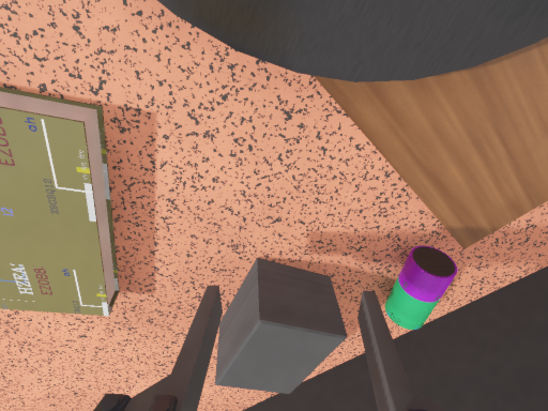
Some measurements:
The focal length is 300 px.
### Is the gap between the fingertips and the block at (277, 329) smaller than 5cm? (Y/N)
Y

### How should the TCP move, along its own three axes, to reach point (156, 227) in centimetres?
Move the gripper 7.2cm to the left, 1.1cm up and 3.7cm forward.

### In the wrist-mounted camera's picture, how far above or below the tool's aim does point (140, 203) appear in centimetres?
Estimate: 2.7cm up.

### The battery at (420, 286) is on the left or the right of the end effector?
Right, that's it.

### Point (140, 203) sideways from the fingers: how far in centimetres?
Should be 7.6cm to the left.

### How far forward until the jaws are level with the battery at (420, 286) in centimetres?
About 3.8cm.

